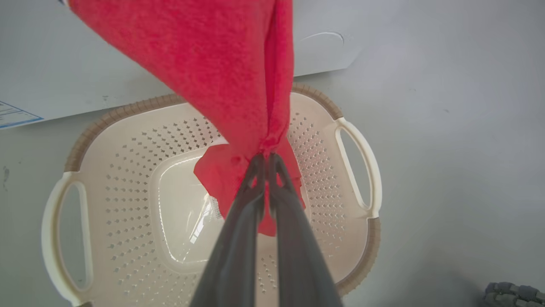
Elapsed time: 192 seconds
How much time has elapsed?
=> 192 seconds
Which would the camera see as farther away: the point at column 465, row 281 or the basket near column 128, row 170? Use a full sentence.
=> Of the point at column 465, row 281 and the basket near column 128, row 170, the one with the larger depth is the point at column 465, row 281.
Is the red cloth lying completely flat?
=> No, part of it is hanging from the gripper.
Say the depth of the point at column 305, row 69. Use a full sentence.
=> Measured from the camera, the point at column 305, row 69 is 37.7 centimetres away.
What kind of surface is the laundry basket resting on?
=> It is resting on a plain grey floor.
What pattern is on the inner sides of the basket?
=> Rows of small holes
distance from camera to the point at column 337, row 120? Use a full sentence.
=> As far as I can tell, the point at column 337, row 120 is 25.1 centimetres from the camera.
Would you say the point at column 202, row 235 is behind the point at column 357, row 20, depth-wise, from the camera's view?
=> yep
